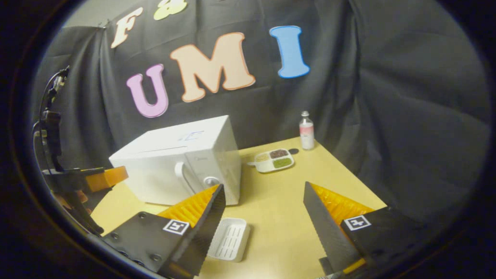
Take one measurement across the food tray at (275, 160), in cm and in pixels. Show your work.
Actual span: about 16.3 cm
Opposite edges: (253, 165), (291, 156)
Apparent span = sqrt((291 - 253)^2 + (165 - 156)^2) = 39 px
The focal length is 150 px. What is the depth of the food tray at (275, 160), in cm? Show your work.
Depth = focal length * actual span / apparent span = 150 * 16.3 / 39 = 62.7 cm
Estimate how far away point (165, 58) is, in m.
0.595
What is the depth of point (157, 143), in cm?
40.1
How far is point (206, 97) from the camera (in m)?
0.682
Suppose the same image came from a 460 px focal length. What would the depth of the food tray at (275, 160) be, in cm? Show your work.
Depth = focal length * actual span / apparent span = 460 * 16.3 / 39 = 192.3 cm
